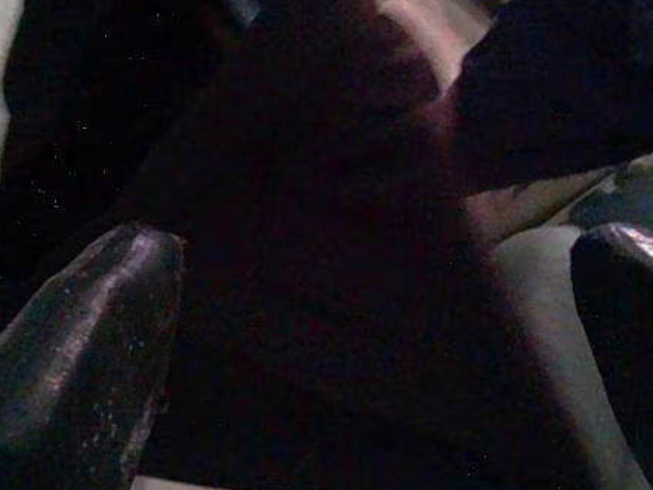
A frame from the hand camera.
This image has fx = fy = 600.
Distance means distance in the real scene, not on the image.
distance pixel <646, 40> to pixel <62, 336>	0.562 meters.
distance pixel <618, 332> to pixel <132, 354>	0.069 meters.
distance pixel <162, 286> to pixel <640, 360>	0.068 meters.
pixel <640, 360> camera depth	0.082 meters.
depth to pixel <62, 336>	0.066 meters.
